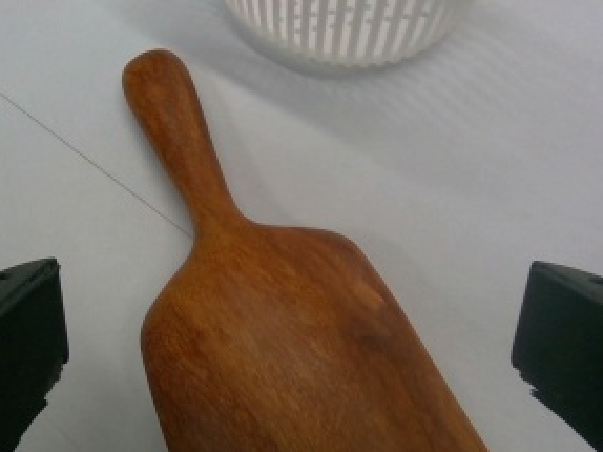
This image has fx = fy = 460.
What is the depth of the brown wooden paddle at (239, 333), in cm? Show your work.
True size ≈ 8.0 cm
Edge pixels: (152, 388), (365, 257)
Apparent size = √((365 − 152)² + (388 − 257)²) = 250 px
Distance = focal length × true size / apparent size = 460 × 8.0 / 250 = 14.7 cm
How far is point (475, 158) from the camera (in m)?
0.190
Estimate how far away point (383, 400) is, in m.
0.125
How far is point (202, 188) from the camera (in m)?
0.170
